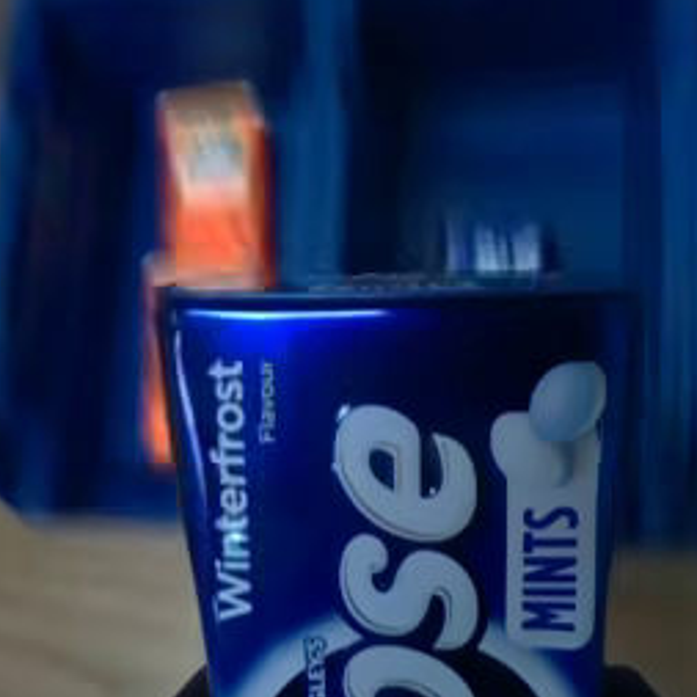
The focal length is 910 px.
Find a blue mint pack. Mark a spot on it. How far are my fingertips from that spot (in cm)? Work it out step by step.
Where the fingertips would meet: pixel (438, 671), depth ≈ 9.9 cm
Blue mint pack: pixel (400, 411), depth ≈ 6.4 cm
Ahead = object depth - fingertip depth = 6.4 - 9.9 = -3.5 cm
Right of the fingertips ≈ -0.3 cm
Down from the fingertips ≈ -2.9 cm
Total distance = √(ahead² + right² + down²) = √((-3.5)² + (-0.3)² + (-2.9)²) = 4.6 cm
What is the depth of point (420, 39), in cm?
27.3
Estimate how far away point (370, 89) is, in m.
0.256
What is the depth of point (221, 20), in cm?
26.0
